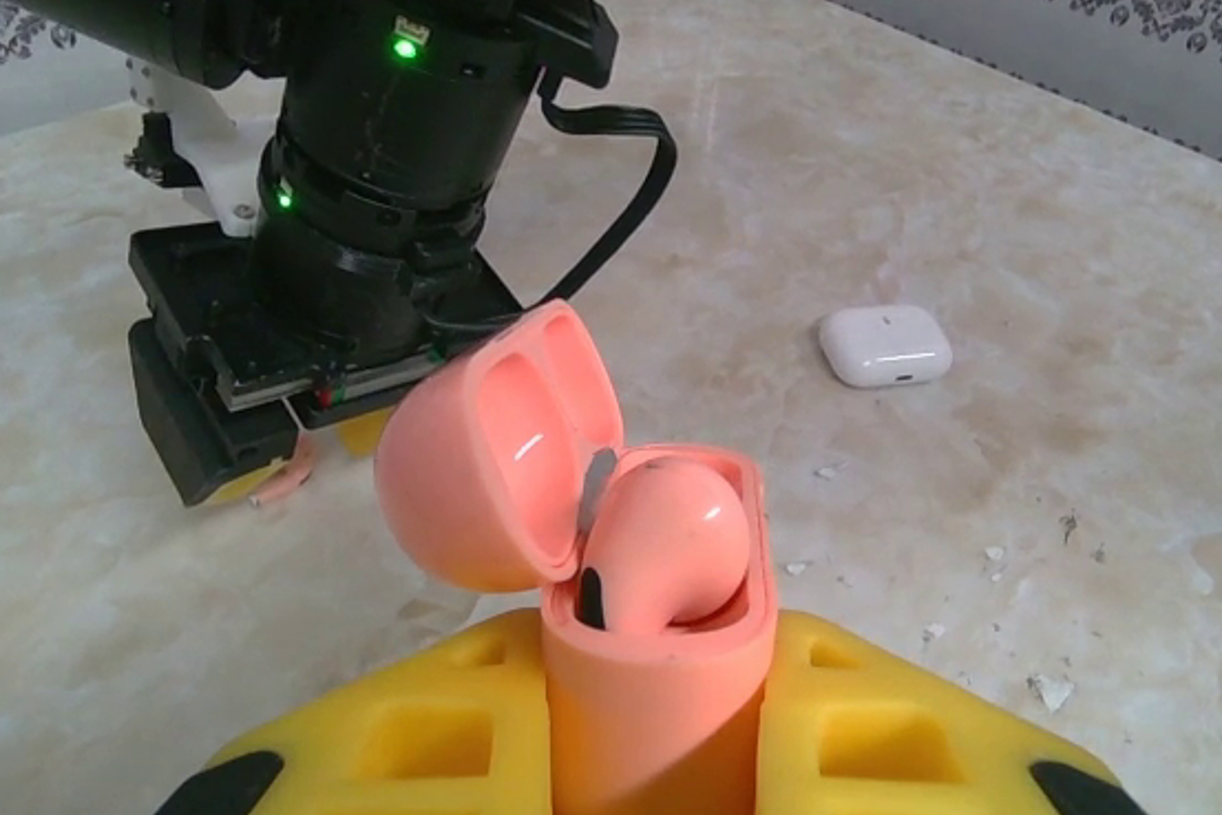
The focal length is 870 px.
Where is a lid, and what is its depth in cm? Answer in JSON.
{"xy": [498, 451], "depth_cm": 7.6}
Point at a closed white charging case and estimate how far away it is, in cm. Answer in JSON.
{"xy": [885, 347], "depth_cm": 40.2}
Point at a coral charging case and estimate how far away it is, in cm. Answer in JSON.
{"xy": [644, 782], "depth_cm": 7.0}
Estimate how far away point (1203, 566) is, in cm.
34.7
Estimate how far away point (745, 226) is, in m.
0.50
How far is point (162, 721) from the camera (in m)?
0.27
